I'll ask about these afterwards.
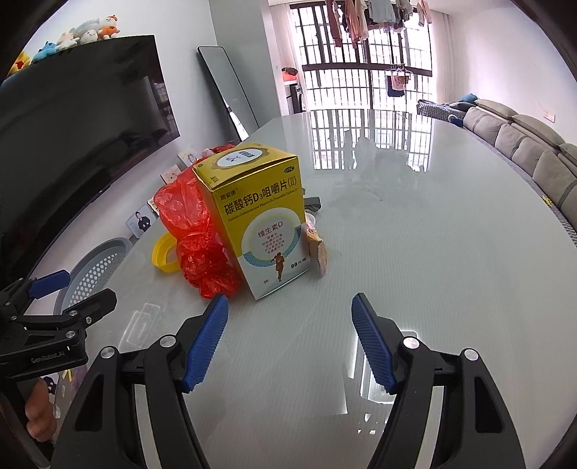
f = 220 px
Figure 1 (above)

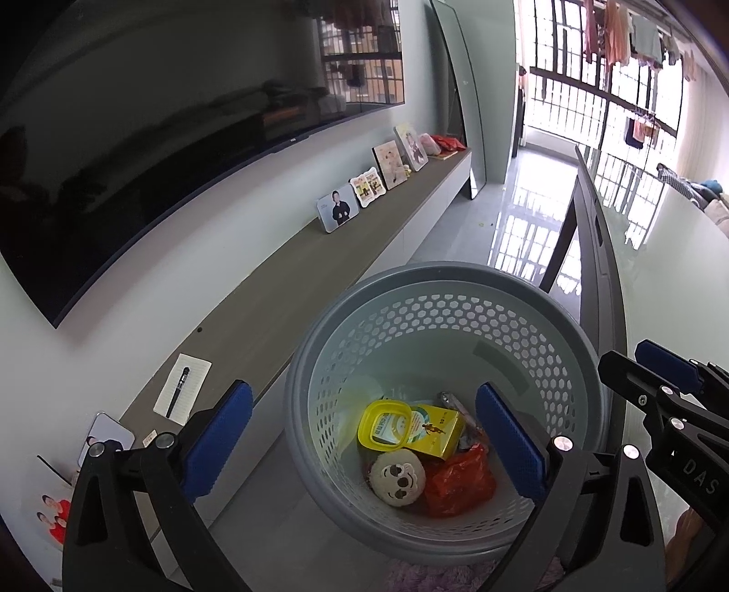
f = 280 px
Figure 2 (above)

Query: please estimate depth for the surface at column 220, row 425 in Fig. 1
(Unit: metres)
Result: 0.12 m
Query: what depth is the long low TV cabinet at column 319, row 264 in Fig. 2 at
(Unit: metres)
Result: 0.79 m
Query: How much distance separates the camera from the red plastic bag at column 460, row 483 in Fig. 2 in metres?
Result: 0.23 m
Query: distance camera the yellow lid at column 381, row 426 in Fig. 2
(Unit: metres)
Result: 0.30 m
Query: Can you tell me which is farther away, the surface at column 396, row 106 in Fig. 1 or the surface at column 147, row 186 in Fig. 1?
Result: the surface at column 396, row 106 in Fig. 1
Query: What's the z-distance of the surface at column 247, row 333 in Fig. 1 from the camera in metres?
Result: 0.18 m
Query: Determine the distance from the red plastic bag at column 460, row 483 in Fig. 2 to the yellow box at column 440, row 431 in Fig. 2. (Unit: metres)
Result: 0.08 m
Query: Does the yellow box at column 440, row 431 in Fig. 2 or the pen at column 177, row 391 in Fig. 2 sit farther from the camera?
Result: the pen
